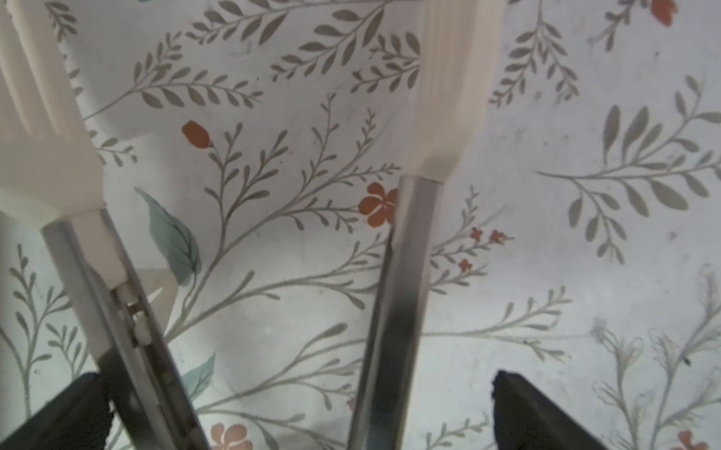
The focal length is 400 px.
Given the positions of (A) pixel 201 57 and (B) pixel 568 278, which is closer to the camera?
(A) pixel 201 57

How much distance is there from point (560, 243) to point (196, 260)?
0.120 meters

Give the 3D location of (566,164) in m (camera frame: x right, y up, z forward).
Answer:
(0.066, 0.020, 0.139)

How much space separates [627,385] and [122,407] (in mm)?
156

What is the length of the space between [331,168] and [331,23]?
0.044 metres

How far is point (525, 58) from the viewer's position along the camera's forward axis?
0.434 feet

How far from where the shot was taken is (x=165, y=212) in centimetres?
12.2

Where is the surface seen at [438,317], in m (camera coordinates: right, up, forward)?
(0.024, -0.027, 0.141)

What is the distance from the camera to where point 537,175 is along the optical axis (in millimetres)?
139

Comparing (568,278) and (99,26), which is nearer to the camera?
(99,26)

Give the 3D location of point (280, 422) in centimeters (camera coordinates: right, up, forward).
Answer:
(-2.8, -6.0, 13.8)

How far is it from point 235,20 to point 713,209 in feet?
0.546

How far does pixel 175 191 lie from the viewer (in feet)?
0.399

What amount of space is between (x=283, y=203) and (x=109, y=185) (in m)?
0.057

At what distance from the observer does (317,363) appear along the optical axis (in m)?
0.137

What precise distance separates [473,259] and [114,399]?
0.109 meters

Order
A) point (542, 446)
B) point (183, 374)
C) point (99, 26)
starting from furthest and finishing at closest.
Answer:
1. point (183, 374)
2. point (99, 26)
3. point (542, 446)

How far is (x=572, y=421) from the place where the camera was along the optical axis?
0.288ft

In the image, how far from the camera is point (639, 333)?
15.2cm

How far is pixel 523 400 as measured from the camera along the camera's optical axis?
0.094 metres

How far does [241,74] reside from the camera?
0.391 ft

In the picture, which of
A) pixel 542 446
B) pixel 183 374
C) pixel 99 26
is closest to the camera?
pixel 542 446

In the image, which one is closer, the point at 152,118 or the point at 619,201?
the point at 152,118
